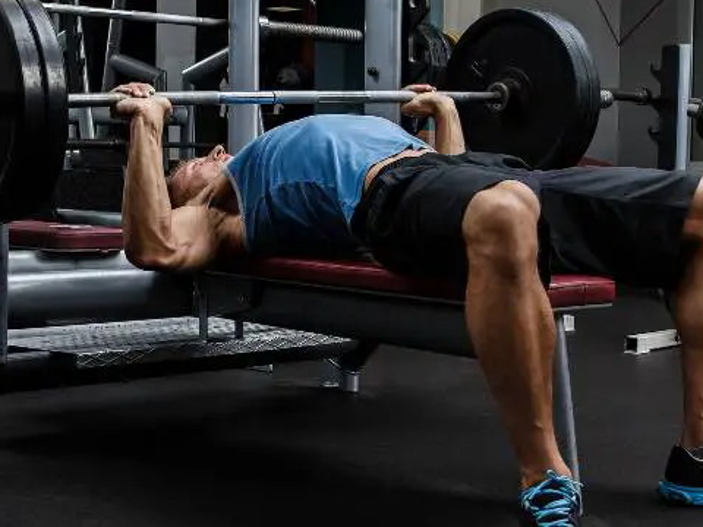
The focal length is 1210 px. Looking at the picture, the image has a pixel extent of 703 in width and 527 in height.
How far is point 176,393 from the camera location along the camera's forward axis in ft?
9.67

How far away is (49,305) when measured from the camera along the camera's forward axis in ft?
8.41

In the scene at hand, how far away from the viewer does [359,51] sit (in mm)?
6766

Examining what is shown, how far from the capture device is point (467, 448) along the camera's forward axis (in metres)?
2.38

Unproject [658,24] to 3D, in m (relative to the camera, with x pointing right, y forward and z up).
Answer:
(1.95, 7.78, 1.53)

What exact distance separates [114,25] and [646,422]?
2.81 meters

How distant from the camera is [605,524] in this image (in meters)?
1.88

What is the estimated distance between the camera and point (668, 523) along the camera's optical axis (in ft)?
6.22

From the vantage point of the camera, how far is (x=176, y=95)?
219 centimetres

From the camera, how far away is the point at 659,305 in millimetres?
5048

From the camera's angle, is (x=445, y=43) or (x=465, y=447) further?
(x=445, y=43)

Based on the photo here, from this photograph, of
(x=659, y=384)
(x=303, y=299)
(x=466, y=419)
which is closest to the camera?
(x=303, y=299)

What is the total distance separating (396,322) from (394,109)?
1.09 m

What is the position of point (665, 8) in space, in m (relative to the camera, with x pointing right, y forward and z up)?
(1.99, 7.74, 1.62)

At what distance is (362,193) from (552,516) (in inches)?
25.4

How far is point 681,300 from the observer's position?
6.47ft

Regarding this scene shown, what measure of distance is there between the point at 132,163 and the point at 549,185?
28.9 inches

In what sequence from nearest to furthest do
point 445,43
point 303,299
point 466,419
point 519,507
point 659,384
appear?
point 519,507 < point 303,299 < point 466,419 < point 659,384 < point 445,43

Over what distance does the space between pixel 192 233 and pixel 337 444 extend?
0.52 m

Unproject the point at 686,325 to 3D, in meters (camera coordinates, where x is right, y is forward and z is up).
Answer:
(0.54, 1.97, -0.10)

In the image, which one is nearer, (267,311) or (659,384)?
(267,311)

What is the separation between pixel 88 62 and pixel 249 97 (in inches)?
122

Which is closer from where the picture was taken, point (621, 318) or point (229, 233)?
point (229, 233)
